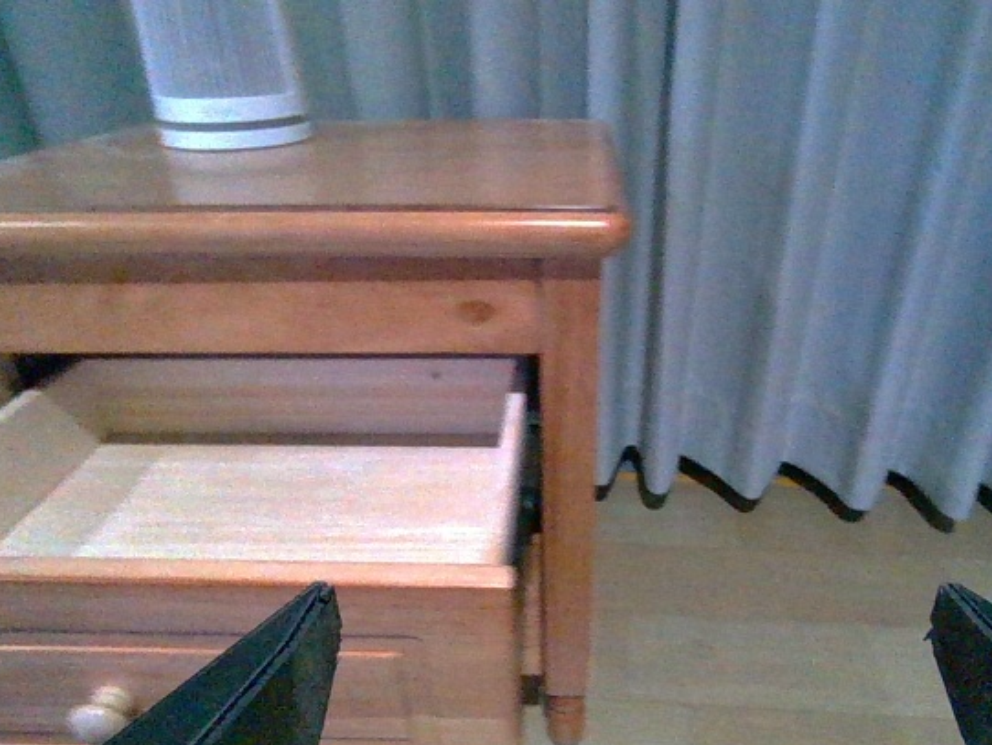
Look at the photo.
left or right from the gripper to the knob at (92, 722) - left
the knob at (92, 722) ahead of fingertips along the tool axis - 0.169 m
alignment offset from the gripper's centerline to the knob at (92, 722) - 0.250 m to the left / 0.232 m down
